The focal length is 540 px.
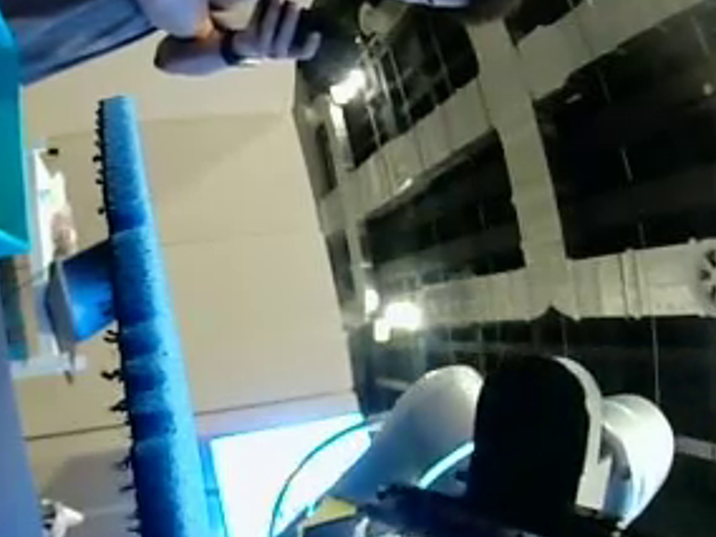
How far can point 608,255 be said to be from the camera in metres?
3.75

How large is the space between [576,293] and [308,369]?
2555mm

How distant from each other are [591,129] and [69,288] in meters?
3.71

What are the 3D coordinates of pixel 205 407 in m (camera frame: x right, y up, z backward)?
(-0.661, -0.603, -2.203)

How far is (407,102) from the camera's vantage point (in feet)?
17.60

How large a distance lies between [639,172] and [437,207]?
7.448 ft

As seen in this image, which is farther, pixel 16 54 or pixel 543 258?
pixel 543 258

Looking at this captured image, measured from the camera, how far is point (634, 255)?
3.53 m

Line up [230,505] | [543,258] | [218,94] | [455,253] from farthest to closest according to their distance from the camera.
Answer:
[455,253], [543,258], [218,94], [230,505]

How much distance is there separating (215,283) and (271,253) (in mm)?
312

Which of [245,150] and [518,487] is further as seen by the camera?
[245,150]

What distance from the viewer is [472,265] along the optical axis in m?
5.01

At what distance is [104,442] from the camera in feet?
6.55

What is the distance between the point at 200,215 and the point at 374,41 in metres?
3.94

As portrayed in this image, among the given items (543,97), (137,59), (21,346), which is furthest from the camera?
(543,97)

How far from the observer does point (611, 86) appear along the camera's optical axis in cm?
352.7

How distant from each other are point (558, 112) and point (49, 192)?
373.3 cm

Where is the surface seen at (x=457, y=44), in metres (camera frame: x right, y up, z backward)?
(1.039, 2.122, -4.704)

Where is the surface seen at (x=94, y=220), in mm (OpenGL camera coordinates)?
(-1211, 264, -2292)

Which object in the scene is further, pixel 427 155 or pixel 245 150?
pixel 427 155

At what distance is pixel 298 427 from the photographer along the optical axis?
2.09 meters

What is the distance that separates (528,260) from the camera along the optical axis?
440.0cm

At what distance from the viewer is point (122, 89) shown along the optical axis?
2.28m
